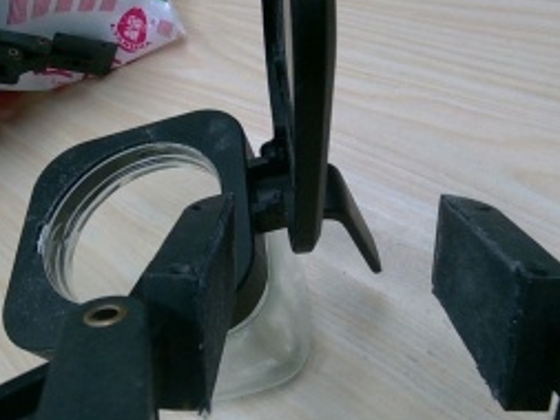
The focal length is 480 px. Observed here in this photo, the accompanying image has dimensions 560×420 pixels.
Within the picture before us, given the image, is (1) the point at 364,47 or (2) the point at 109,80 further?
(2) the point at 109,80

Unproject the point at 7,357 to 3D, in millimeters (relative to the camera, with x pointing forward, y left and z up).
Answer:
(227, 126, -68)

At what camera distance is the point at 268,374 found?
0.624 ft

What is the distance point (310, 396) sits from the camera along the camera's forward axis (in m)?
0.183

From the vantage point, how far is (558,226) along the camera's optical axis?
19.3 centimetres

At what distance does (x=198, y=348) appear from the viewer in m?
0.072

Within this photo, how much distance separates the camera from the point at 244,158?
0.144 meters

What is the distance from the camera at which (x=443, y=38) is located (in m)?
0.269

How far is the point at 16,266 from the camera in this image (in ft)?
0.469

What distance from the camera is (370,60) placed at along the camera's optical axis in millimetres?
274

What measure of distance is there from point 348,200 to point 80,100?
0.793 ft

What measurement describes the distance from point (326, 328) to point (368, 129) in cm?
10.6

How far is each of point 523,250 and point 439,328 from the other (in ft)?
0.384

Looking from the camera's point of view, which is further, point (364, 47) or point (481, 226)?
point (364, 47)

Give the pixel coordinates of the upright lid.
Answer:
(304, 69)

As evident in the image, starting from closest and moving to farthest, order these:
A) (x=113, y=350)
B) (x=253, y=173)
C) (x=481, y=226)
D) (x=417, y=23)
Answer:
(x=113, y=350) → (x=481, y=226) → (x=253, y=173) → (x=417, y=23)

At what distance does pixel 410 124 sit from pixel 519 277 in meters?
0.181

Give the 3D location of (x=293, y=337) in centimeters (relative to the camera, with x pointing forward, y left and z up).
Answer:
(19.6, -0.6, -5.2)

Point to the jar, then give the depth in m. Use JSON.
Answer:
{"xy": [271, 343], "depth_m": 0.197}
